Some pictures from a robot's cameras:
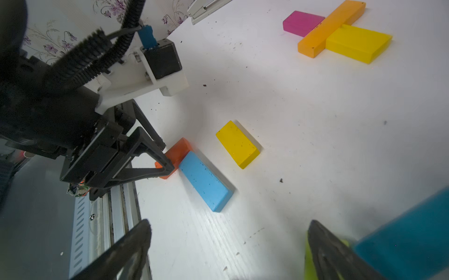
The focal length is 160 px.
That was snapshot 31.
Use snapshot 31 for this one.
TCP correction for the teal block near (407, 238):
12.8 cm to the right, then 2.0 cm down
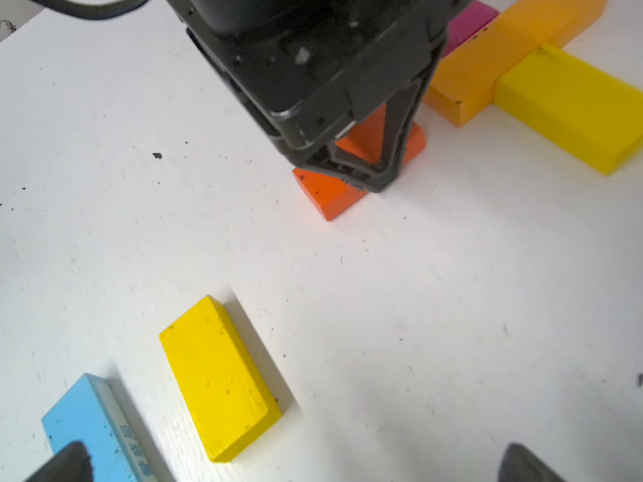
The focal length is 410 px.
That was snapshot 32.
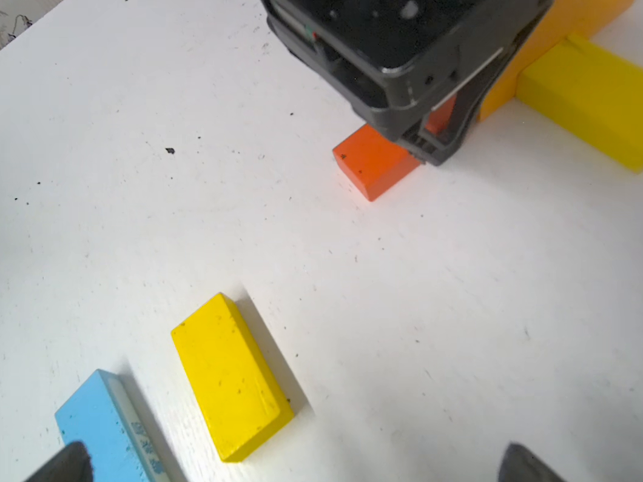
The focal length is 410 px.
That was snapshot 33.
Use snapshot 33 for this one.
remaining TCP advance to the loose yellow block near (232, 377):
6.4 cm
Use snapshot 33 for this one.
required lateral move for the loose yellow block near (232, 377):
Left
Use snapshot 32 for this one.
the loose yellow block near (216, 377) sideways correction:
3.0 cm to the left
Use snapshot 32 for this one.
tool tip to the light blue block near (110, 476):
11.1 cm
